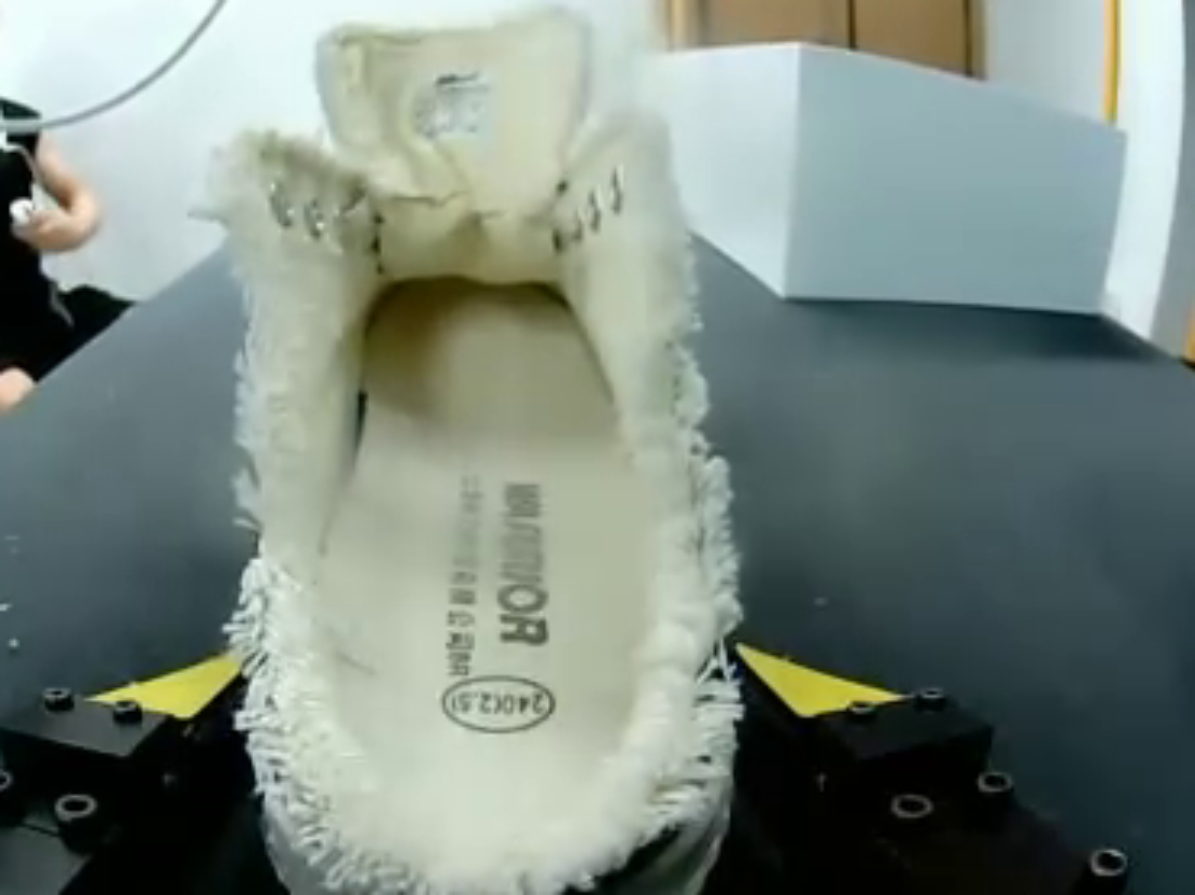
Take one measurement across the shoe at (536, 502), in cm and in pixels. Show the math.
Real size: about 7.1 cm
Edge pixels: (257, 526), (724, 487)
Apparent size = sqrt((724 - 257)^2 + (526 - 487)^2) = 469 px
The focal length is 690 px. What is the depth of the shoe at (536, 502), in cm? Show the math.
Depth = focal length * real size / apparent size = 690 * 7.1 / 469 = 10.4 cm
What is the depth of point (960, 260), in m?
0.343
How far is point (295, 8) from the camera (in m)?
1.291
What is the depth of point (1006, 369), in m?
0.268
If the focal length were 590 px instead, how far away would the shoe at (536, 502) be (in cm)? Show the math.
Depth = focal length * real size / apparent size = 590 * 7.1 / 469 = 8.9 cm
